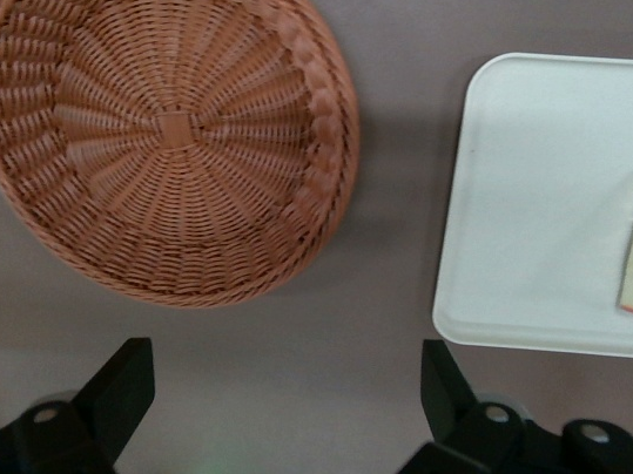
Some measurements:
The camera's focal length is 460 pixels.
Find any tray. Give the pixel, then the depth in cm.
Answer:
(534, 204), 38.9 cm
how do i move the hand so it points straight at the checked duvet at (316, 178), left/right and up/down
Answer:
No checked duvet in view
